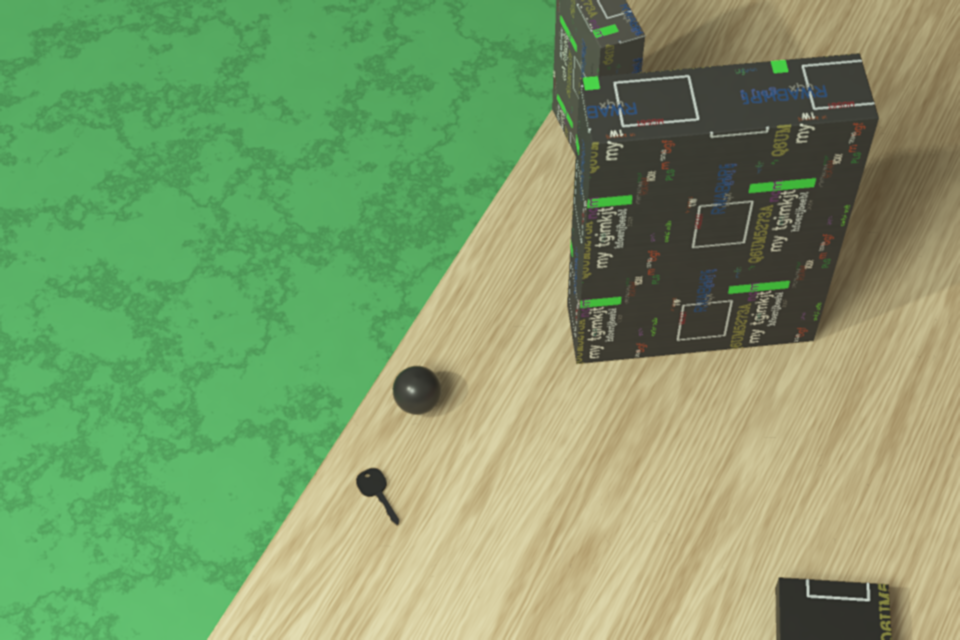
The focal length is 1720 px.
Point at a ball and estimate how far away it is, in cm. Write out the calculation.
Position in the image: (417, 390)
Endpoints: (392, 390), (441, 390)
Size in pixels = 441 - 392 = 49 px
Physical size ≈ 3.9 cm
Depth = focal length * physical size / size in pixels = 1720 * 3.9 / 49 = 136.9 cm
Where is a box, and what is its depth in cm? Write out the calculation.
Position in the image: (712, 204)
Endpoints: (572, 221), (855, 196)
Size in pixels = sqrt((855 - 572)^2 + (221 - 196)^2) = 284 px
Physical size ≈ 20.8 cm
Depth = focal length * physical size / size in pixels = 1720 * 20.8 / 284 = 126.0 cm
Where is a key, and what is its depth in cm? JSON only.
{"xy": [376, 489], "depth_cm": 134.9}
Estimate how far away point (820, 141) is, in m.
1.19
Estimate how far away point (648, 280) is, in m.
1.31
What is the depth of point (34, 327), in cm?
224.0
